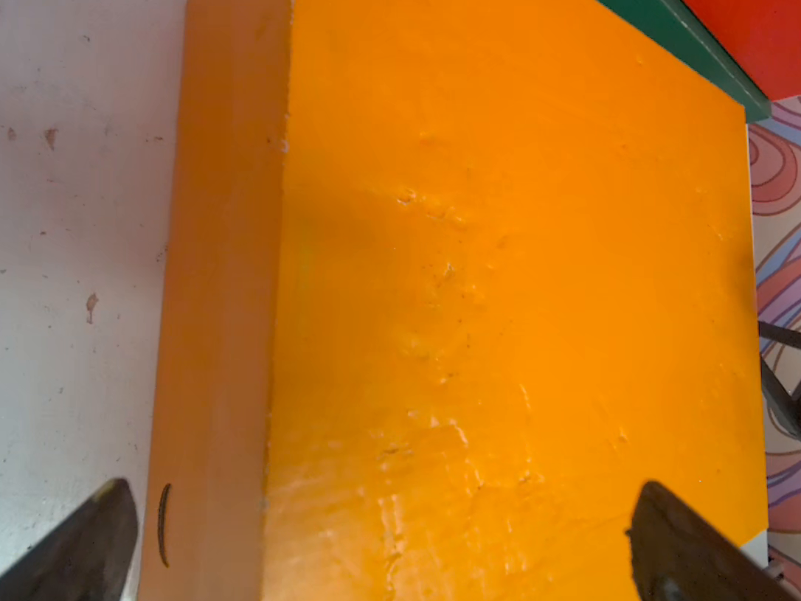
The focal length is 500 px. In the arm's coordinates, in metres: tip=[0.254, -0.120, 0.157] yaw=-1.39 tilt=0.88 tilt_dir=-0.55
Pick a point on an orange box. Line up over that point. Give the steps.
Orange box: at (458, 320)
Going straight down, the gripper lands at: (289, 466)
Gap right in the picture ≈ 0.058 m
Gap up in the picture ≈ 0.032 m
Picture right, in the arm's axes = (cos(yaw), sin(yaw)) = (cos(-1.39), sin(-1.39)) = (0.180, -0.984)
Picture up, in the arm's axes = (-sin(yaw), cos(yaw)) = (0.984, 0.180)
Move = gap right * picture right + gap up * picture up = 0.058 * (0.180, -0.984) + 0.032 * (0.984, 0.180) = (0.042, -0.051) m
Target = tip + move = (0.254, -0.120) + (0.042, -0.051) = (0.296, -0.171) m
Length of the move = sqrt(0.042^2 + (-0.051)^2) = 0.066 m
Lined up before moving (within 0.02 m)? 0.066 >= 0.02, so no
